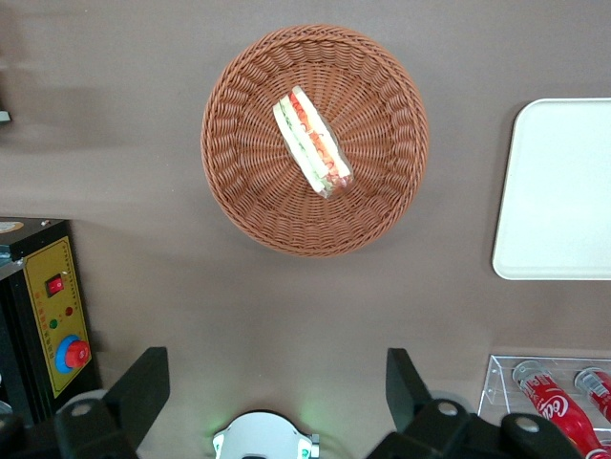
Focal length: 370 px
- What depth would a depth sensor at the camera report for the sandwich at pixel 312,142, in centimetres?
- 43 centimetres
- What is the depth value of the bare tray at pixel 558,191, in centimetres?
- 54 centimetres
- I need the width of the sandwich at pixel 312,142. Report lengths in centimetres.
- 5 centimetres
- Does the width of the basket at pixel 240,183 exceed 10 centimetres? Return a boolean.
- True
